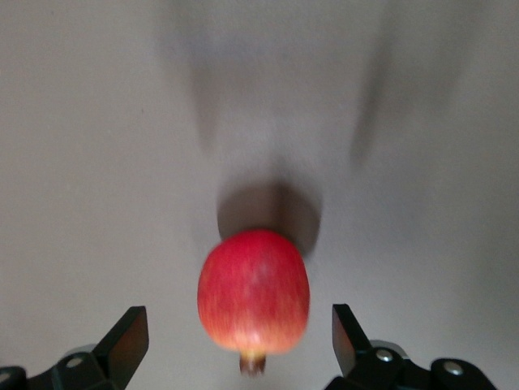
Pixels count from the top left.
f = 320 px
am I lined up on the pomegranate to within 25 mm
Answer yes or no. Yes.
how far forward along the gripper's pointing direction is the pomegranate relative to the finger tips
Answer in mm. 10 mm.
